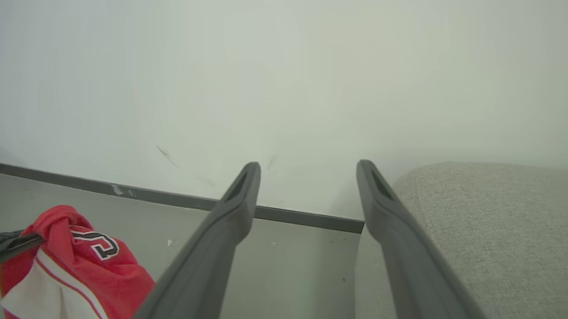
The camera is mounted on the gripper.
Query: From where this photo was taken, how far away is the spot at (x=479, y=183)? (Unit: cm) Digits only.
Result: 24.0
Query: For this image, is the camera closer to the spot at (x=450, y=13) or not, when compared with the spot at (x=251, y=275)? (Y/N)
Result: Y
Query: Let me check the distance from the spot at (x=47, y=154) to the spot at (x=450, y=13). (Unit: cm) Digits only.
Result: 96.4
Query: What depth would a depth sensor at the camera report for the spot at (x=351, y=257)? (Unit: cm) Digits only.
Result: 54.4
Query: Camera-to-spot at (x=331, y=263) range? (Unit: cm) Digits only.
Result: 53.2
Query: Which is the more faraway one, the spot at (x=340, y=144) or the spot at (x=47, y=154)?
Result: spot at (x=47, y=154)
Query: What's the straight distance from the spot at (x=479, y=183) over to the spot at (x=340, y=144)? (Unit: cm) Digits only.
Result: 23.6
